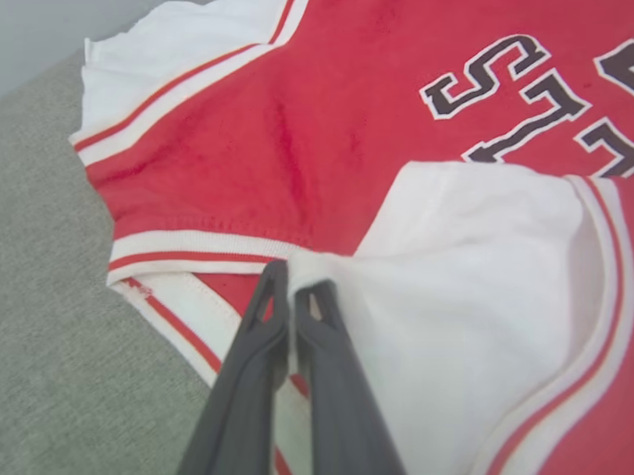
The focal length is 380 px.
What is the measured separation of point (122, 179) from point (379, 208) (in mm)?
115

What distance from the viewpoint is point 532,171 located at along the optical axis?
0.487 ft

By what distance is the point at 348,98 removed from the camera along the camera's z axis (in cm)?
18.2

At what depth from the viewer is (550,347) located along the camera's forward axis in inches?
4.69

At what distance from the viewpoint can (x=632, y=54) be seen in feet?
0.59

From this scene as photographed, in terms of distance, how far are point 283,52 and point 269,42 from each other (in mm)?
17

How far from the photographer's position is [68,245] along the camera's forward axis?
164 millimetres

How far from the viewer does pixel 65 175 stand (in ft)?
0.61

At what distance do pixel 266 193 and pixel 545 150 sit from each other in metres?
0.12

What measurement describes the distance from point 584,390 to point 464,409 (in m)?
0.04

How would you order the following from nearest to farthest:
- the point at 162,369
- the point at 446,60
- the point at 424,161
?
1. the point at 162,369
2. the point at 424,161
3. the point at 446,60

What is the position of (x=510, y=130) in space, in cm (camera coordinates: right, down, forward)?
(8.3, -4.6, 16.5)

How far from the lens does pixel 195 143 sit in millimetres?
171

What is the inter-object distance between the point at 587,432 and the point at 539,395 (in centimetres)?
1.6

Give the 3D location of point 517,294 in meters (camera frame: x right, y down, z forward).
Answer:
(0.066, 0.019, 0.126)

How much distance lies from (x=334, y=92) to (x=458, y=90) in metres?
0.06

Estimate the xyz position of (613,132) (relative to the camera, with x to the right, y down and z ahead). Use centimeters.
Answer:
(12.6, -4.5, 16.0)

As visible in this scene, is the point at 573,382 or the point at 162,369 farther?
the point at 162,369

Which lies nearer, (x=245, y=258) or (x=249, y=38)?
(x=245, y=258)

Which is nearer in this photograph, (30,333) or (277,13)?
(30,333)

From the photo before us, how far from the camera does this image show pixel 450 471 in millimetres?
108

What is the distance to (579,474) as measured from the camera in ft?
0.34

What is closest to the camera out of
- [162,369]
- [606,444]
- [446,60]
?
[606,444]
